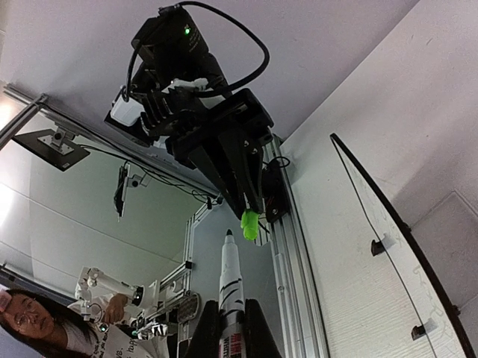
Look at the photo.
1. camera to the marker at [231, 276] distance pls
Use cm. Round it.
11 cm
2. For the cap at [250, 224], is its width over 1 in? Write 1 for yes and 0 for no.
0
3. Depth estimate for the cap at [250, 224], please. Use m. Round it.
0.21 m
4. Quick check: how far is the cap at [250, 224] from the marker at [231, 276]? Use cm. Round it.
10 cm
